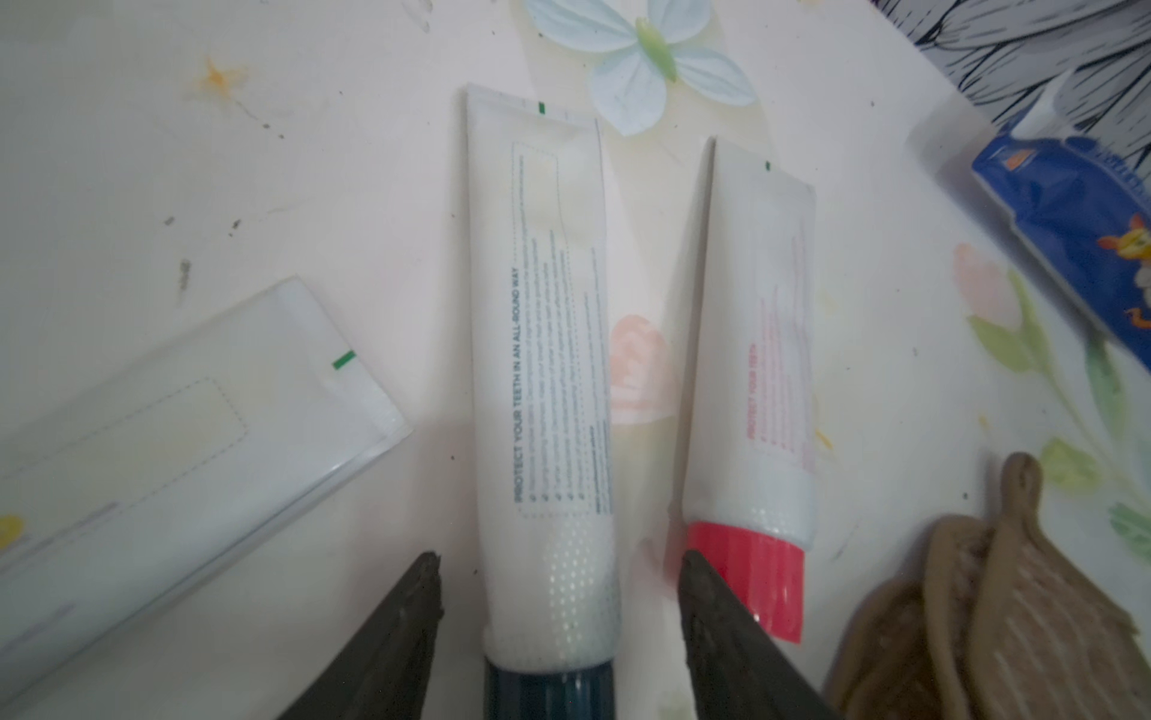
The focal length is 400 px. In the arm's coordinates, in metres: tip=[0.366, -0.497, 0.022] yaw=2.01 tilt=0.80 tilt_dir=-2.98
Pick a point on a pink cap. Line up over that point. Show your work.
Pink cap: at (753, 561)
Spot straight below the gripper: (567, 579)
Error right in the picture ≈ 0.043 m
Error up in the picture ≈ 0.003 m
Picture right, in the arm's axes = (cos(yaw), sin(yaw)) = (cos(2.01), sin(2.01)) = (-0.425, 0.905)
Picture up, in the arm's axes = (-sin(yaw), cos(yaw)) = (-0.905, -0.425)
Move = error right × picture right + error up × picture up = 0.043 × (-0.425, 0.905) + 0.003 × (-0.905, -0.425) = (-0.021, 0.038) m
New position = tip + move = (0.366, -0.497) + (-0.021, 0.038) = (0.345, -0.459) m
Length of the move = √((-0.021)² + 0.038²) = 0.043 m
Lined up before moving (within 0.02 m)? 0.043 ≥ 0.02, so no
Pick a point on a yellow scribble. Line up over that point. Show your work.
Yellow scribble: at (222, 81)
Spot straight below the gripper: (567, 579)
Error right in the picture ≈ -0.100 m
Error up in the picture ≈ 0.123 m
Picture right, in the arm's axes = (cos(yaw), sin(yaw)) = (cos(2.01), sin(2.01)) = (-0.425, 0.905)
Picture up, in the arm's axes = (-sin(yaw), cos(yaw)) = (-0.905, -0.425)
Move = error right × picture right + error up × picture up = -0.100 × (-0.425, 0.905) + 0.123 × (-0.905, -0.425) = (-0.069, -0.143) m
New position = tip + move = (0.366, -0.497) + (-0.069, -0.143) = (0.297, -0.640) m
Length of the move = √((-0.069)² + (-0.143)²) = 0.159 m
Lined up before moving (within 0.02 m)? 0.159 ≥ 0.02, so no
